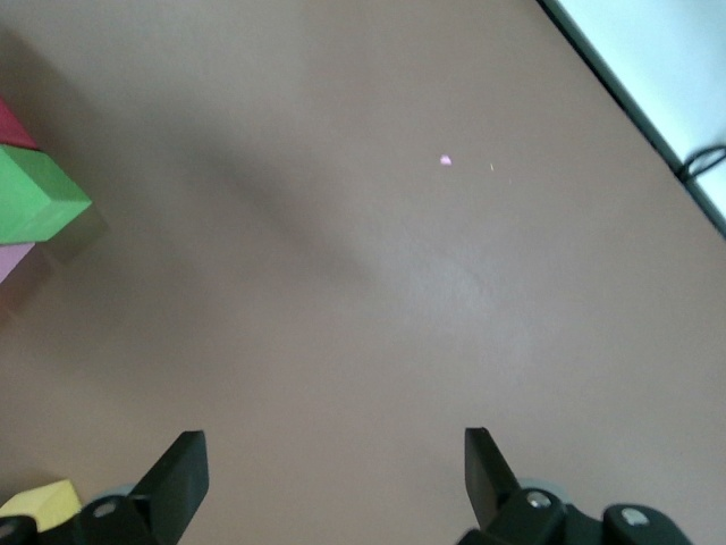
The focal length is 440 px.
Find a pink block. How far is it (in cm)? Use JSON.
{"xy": [11, 254], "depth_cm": 40.9}
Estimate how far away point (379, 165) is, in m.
0.42
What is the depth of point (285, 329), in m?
0.44
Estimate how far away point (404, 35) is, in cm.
40.6
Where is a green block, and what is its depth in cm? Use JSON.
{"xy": [41, 199], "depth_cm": 35.9}
